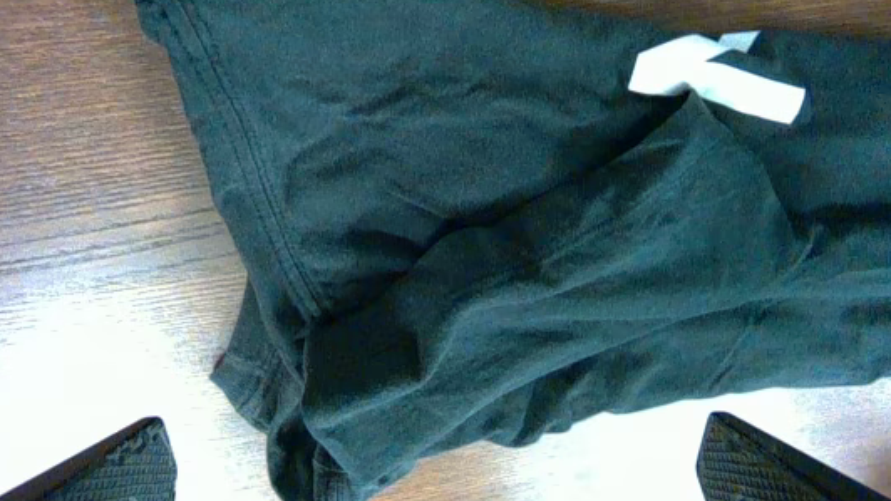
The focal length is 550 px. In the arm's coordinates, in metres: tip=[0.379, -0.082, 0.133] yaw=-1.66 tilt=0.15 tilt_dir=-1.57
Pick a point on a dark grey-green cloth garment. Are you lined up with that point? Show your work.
Dark grey-green cloth garment: pixel (548, 248)
Spot straight below the gripper: (388, 196)
Gap right in the picture ≈ 0.061 m
Gap up in the picture ≈ -0.018 m
Picture right, in the arm's axes = (cos(yaw), sin(yaw)) = (cos(-1.66), sin(-1.66)) = (-0.089, -0.996)
Picture up, in the arm's axes = (-sin(yaw), cos(yaw)) = (0.996, -0.089)
Move = gap right × picture right + gap up × picture up = 0.061 × (-0.089, -0.996) + (-0.018) × (0.996, -0.089) = (-0.023, -0.059) m
Target = tip + move = (0.379, -0.082) + (-0.023, -0.059) = (0.356, -0.141) m
Length of the move = √((-0.023)² + (-0.059)²) = 0.063 m
Lined up (within 0.02 m)? 0.063 ≥ 0.02, so no
